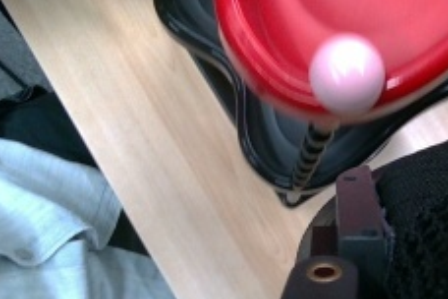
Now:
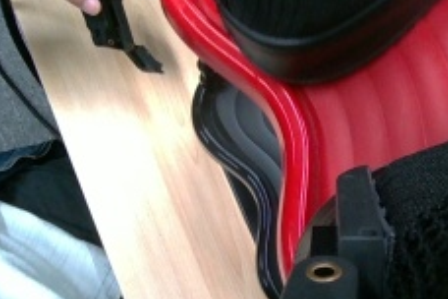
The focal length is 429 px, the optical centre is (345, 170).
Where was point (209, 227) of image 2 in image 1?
[195, 129]
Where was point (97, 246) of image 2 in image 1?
[90, 166]
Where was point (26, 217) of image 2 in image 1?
[16, 147]
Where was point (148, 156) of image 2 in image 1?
[124, 69]
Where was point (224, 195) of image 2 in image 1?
[206, 98]
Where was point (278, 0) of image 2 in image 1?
out of view
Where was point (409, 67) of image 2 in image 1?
out of view
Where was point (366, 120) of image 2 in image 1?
out of view
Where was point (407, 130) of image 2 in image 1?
out of view
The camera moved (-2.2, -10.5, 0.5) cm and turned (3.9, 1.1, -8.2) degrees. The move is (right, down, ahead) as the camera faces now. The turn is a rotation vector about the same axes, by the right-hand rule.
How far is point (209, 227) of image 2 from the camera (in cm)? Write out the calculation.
In image 1: (195, 129)
Lens distortion: small
With the camera's turn undone = (195, 129) rotated by (-3.9, -1.1, 8.2) degrees = (192, 136)
Parallax in y = 136 - 227 = -91 px
Pixels from centre = 136 - 170 = -34 px
Depth = (focal length · move down - pixels from centre · move ahead) / parallax = (429 · (-10.5) - (-34) · 0.5) / (-91) = (-4504.5 - (-17)) / (-91) = -4487.5 / (-91) = 49.3 cm
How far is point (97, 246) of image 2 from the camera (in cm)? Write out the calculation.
In image 1: (90, 166)
Lens distortion: small
With the camera's turn undone = (90, 166) rotated by (-3.9, -1.1, 8.2) degrees = (80, 158)
Parallax in y = 158 - 246 = -88 px
Pixels from centre = 158 - 170 = -12 px
Depth = (focal length · move down - pixels from centre · move ahead) / parallax = (429 · (-10.5) - (-12) · 0.5) / (-88) = (-4504.5 - (-6)) / (-88) = -4498.5 / (-88) = 51.1 cm
